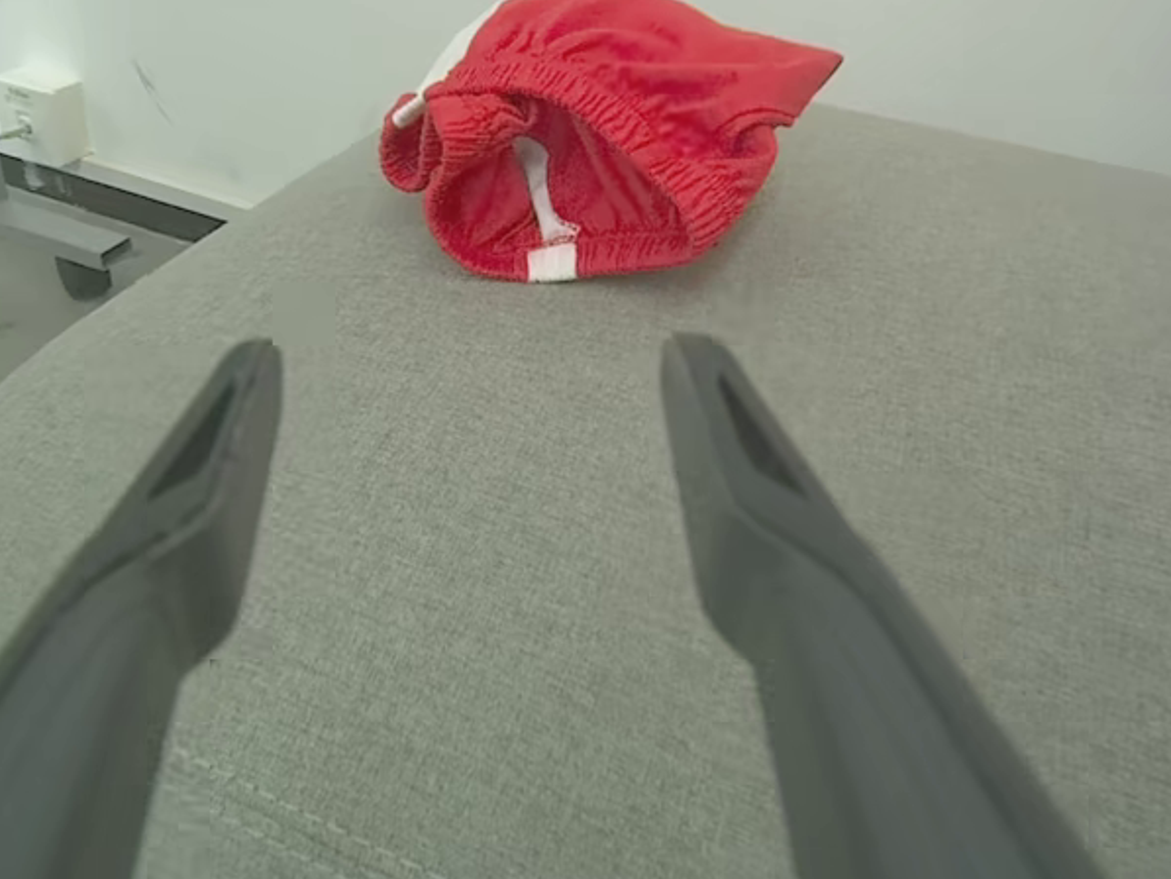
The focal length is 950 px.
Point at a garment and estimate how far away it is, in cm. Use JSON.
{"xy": [601, 132], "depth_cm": 31.8}
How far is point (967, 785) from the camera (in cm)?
5.9
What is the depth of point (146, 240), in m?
1.001
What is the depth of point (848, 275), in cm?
35.0
